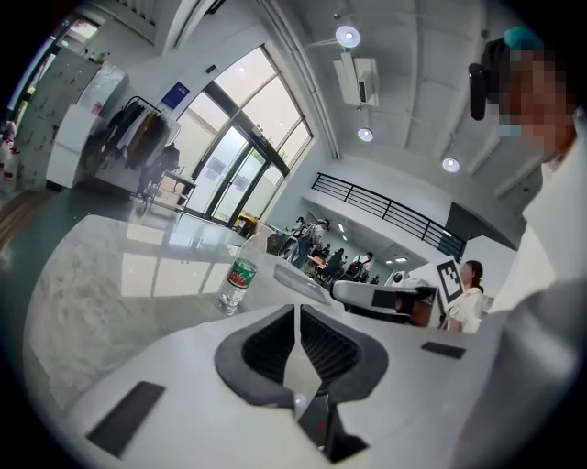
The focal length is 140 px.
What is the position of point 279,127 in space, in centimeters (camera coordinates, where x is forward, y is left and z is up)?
(354.8, 49.7, 323.4)

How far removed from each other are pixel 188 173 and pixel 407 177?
6579 millimetres

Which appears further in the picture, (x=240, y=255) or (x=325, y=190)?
(x=325, y=190)

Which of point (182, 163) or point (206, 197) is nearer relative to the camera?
point (182, 163)

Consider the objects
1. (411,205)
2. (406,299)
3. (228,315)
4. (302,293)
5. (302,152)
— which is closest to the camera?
(406,299)

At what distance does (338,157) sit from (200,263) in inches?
252.69

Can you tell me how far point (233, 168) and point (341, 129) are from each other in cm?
455.6

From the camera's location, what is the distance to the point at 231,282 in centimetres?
31.1

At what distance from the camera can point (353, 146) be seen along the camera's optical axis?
4999 mm

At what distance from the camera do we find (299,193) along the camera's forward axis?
524.1 cm

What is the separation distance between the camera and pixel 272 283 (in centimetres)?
59.8

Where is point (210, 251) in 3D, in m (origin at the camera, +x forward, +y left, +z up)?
(0.532, 0.363, -0.072)

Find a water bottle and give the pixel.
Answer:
(240,276)

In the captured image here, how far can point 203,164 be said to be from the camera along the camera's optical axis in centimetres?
256.4

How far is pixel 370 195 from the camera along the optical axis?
4.549 metres

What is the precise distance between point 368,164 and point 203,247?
607.9cm

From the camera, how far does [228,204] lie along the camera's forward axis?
11.777ft

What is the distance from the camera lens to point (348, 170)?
510.3 centimetres
